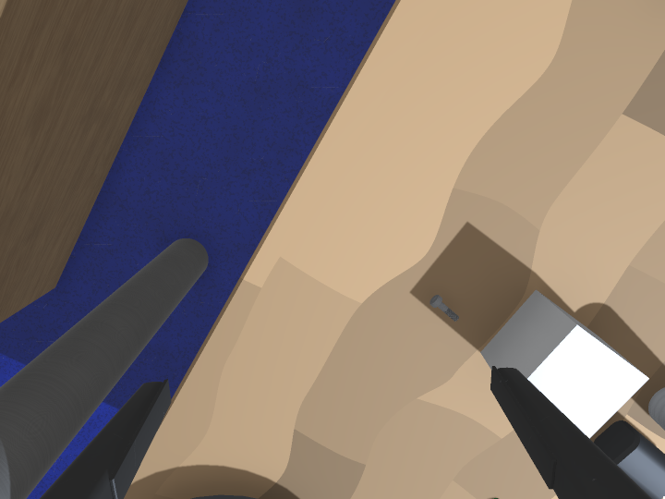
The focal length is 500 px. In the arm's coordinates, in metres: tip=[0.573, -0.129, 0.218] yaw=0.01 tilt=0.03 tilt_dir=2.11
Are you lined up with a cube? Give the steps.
Cube: pixel (565, 362)
Where the gripper would land: (329, 236)
Gap right in the picture: about 0.117 m
Gap up in the picture: about -0.057 m
Picture right, in the arm's axes = (cos(yaw), sin(yaw)) = (cos(0.01), sin(0.01)) = (1.000, 0.010)
Picture up, in the arm's axes = (-sin(yaw), cos(yaw)) = (-0.010, 1.000)
Move = gap right * picture right + gap up * picture up = 0.117 * (1.000, 0.010) + (-0.057) * (-0.010, 1.000) = (0.118, -0.056) m
New position = tip + move = (0.573, -0.129) + (0.118, -0.056) = (0.691, -0.185) m
Distance to move = sqrt(0.118^2 + (-0.056)^2) = 0.131 m
Lined up (within 0.02 m)? 0.131 >= 0.02, so no
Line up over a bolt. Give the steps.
Bolt: pixel (442, 307)
Where the gripper would land: (329, 236)
Gap right in the picture: about 0.065 m
Gap up in the picture: about -0.044 m
Picture right, in the arm's axes = (cos(yaw), sin(yaw)) = (cos(0.01), sin(0.01)) = (1.000, 0.010)
Picture up, in the arm's axes = (-sin(yaw), cos(yaw)) = (-0.010, 1.000)
Move = gap right * picture right + gap up * picture up = 0.065 * (1.000, 0.010) + (-0.044) * (-0.010, 1.000) = (0.065, -0.043) m
New position = tip + move = (0.573, -0.129) + (0.065, -0.043) = (0.638, -0.172) m
Distance to move = sqrt(0.065^2 + (-0.043)^2) = 0.078 m
Lined up already (within 0.02 m)? 0.078 >= 0.02, so no
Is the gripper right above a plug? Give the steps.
Plug: pixel (634, 456)
Where the gripper would land: (329, 236)
Gap right in the picture: about 0.178 m
Gap up in the picture: about -0.136 m
Picture right, in the arm's axes = (cos(yaw), sin(yaw)) = (cos(0.01), sin(0.01)) = (1.000, 0.010)
Picture up, in the arm's axes = (-sin(yaw), cos(yaw)) = (-0.010, 1.000)
Move = gap right * picture right + gap up * picture up = 0.178 * (1.000, 0.010) + (-0.136) * (-0.010, 1.000) = (0.179, -0.134) m
New position = tip + move = (0.573, -0.129) + (0.179, -0.134) = (0.752, -0.263) m
Distance to move = sqrt(0.179^2 + (-0.134)^2) = 0.224 m
Lined up (within 0.02 m)? 0.224 >= 0.02, so no
